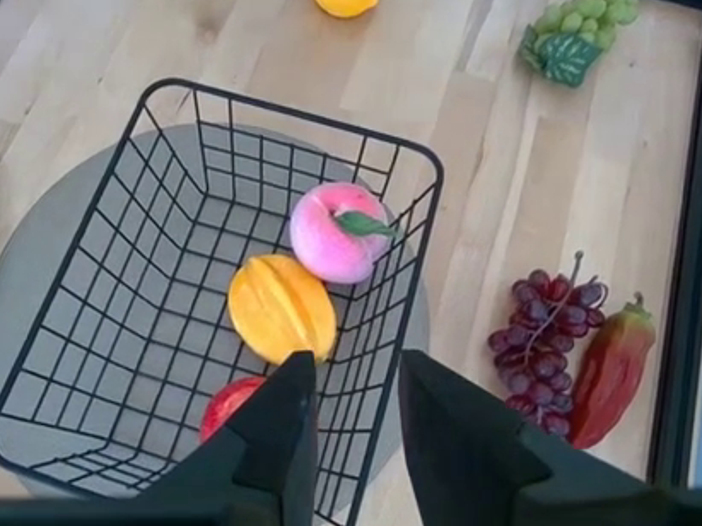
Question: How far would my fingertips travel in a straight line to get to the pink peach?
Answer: about 30.8 cm

